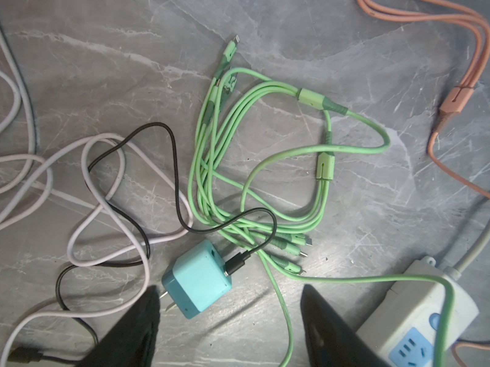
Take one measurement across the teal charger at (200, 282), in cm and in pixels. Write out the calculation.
True span ≈ 4.3 cm
Opposite edges: (181, 256), (214, 302)
Apparent span = √((214 − 181)² + (302 − 256)²) = 57 px
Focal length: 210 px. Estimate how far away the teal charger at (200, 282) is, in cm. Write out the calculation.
Depth = focal length × true span / apparent span = 210 × 4.3 / 57 = 15.8 cm
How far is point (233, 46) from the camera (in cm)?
17.5
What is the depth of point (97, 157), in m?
0.179
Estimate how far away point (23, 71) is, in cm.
17.2
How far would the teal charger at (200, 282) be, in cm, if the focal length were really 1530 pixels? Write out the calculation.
Depth = focal length × true span / apparent span = 1530 × 4.3 / 57 = 115.4 cm
